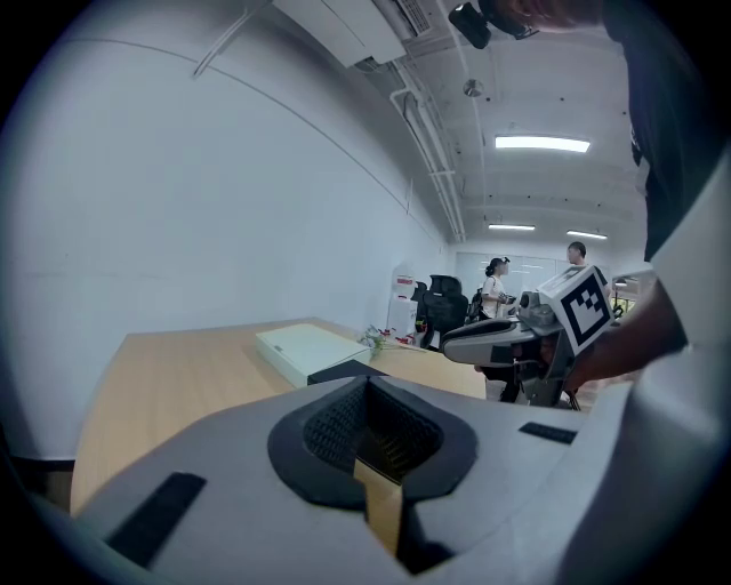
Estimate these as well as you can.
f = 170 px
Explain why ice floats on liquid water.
Ice floats because water expands as it freezes, making ice less dense than liquid water.
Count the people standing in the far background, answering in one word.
Two
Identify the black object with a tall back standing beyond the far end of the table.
It is a black office chair.
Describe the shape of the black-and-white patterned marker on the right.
Square
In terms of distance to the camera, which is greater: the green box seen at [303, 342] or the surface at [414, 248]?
The surface at [414, 248].
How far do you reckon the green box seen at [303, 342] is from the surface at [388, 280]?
1.68 metres.
